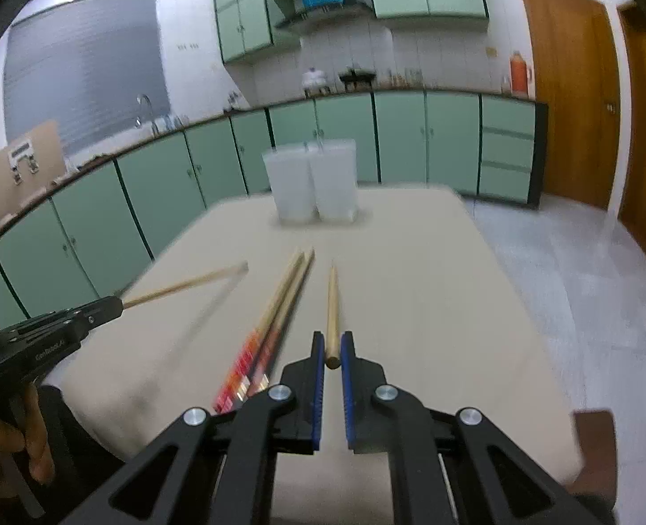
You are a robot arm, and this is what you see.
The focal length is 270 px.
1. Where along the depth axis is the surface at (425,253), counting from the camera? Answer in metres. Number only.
0.346
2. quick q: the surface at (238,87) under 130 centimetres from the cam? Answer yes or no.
no
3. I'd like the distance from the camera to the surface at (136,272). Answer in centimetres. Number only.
136.4
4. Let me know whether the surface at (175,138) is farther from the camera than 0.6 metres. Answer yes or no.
yes
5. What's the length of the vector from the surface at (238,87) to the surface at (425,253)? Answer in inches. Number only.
111.7
